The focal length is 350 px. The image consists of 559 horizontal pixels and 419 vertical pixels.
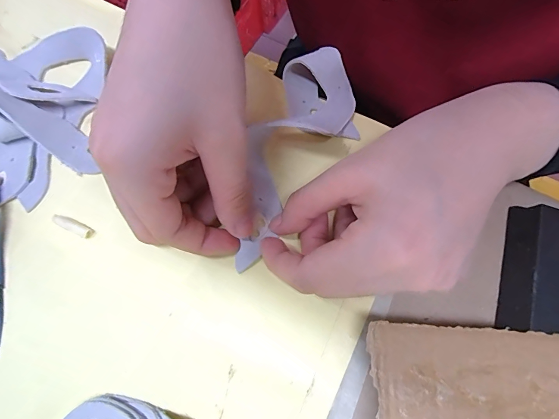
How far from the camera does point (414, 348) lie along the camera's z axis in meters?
0.151

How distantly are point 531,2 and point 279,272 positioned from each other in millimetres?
201

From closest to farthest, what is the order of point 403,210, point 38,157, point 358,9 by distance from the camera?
point 403,210 < point 38,157 < point 358,9

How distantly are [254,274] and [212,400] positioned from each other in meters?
0.063

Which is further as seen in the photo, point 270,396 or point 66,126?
point 66,126

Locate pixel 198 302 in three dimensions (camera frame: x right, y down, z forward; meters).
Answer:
(-0.042, 0.049, 0.184)

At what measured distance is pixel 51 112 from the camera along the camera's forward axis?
0.220 m

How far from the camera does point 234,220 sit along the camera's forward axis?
0.177 metres

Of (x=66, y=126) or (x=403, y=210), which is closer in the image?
(x=403, y=210)

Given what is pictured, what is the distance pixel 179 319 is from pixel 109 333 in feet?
0.126

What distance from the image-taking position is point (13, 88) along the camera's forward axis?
0.694 ft

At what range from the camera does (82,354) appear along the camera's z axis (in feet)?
0.598

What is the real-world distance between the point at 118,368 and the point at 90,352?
0.017m

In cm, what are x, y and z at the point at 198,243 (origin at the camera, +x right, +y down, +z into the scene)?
(-4.1, 1.7, 17.8)

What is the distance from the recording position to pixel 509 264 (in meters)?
0.183

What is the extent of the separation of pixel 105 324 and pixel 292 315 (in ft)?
0.318

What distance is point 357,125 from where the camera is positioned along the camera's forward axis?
22.4cm

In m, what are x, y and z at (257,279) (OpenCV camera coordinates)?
(-0.011, 0.038, 0.190)

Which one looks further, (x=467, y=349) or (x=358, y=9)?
(x=358, y=9)

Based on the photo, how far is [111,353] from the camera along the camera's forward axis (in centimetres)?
18.2

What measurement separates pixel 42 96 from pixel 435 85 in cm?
26.6

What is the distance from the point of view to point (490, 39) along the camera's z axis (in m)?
0.211

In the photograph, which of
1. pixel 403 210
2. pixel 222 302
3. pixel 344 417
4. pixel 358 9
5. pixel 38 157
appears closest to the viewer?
pixel 403 210
